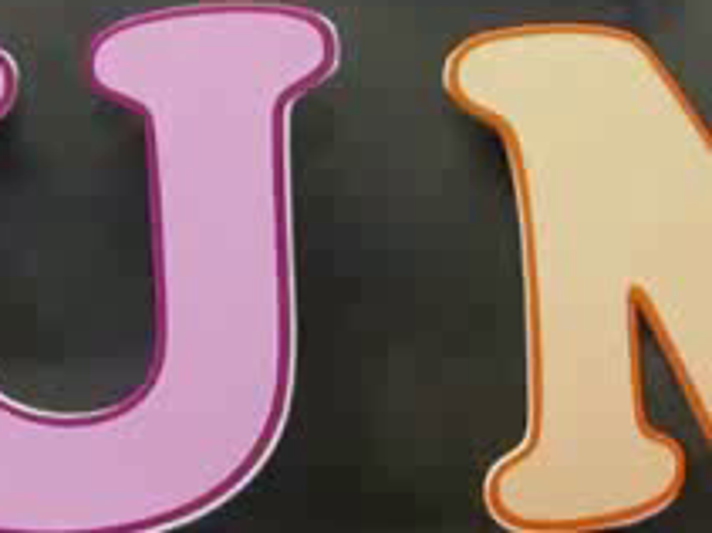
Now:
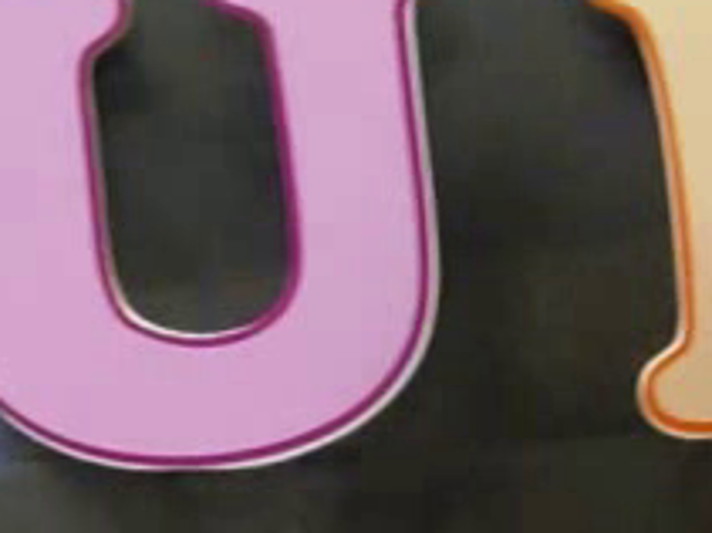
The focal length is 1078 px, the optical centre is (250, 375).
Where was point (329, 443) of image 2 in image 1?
[182, 525]
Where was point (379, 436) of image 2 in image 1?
[232, 520]
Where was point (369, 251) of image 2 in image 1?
[232, 341]
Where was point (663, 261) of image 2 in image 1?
[515, 363]
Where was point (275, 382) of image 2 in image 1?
[132, 464]
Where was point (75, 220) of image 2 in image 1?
out of view
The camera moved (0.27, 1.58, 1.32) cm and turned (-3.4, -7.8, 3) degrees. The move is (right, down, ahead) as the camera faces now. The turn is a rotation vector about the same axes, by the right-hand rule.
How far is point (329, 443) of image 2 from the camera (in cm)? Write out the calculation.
Match in image 1: (182, 525)
Lens distortion: too large to triangulate
Depth ≈ 56.3 cm
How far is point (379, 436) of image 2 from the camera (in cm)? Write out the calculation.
Match in image 1: (232, 520)
Lens distortion: too large to triangulate
Depth ≈ 55.9 cm
